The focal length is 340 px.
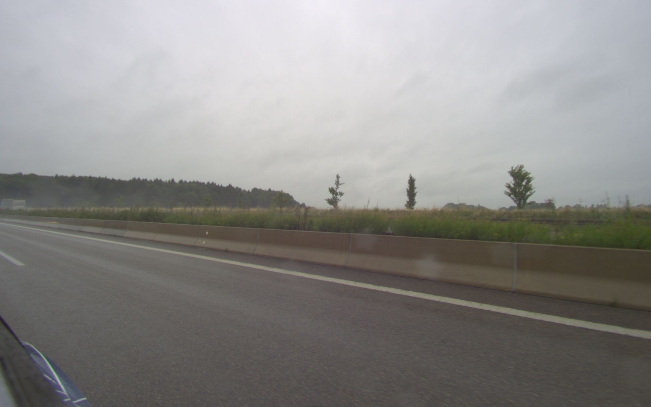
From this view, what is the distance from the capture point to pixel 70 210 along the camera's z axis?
2631 centimetres

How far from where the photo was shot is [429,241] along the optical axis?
684 cm

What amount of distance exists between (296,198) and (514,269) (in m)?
6.31

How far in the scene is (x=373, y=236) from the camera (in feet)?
25.3

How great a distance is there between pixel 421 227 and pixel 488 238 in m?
1.33

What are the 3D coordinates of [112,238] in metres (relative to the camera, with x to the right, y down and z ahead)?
(-10.69, 1.81, 17.34)

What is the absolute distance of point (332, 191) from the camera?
41.5 metres

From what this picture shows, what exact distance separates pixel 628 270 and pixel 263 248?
26.4ft

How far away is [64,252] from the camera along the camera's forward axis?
12073 millimetres

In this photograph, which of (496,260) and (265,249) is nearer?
(496,260)

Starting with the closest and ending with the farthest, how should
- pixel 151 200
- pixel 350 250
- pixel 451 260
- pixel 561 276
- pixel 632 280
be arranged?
pixel 632 280 < pixel 561 276 < pixel 451 260 < pixel 350 250 < pixel 151 200

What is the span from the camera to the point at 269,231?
1014cm

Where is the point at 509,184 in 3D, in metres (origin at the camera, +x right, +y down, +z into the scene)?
(16.42, -1.52, 29.39)

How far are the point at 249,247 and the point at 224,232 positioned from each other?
1.57 metres

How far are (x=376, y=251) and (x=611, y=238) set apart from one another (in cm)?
406

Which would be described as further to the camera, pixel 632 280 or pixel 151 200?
pixel 151 200

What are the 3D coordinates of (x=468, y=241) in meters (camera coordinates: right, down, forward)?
(2.81, 0.72, 6.43)

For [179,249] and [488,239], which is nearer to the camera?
[488,239]

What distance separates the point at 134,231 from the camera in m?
16.5

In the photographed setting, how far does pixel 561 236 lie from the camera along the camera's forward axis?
5.64m

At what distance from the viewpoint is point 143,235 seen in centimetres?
1567

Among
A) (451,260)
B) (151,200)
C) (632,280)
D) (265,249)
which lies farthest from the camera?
(151,200)

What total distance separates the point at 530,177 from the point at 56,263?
30949 millimetres
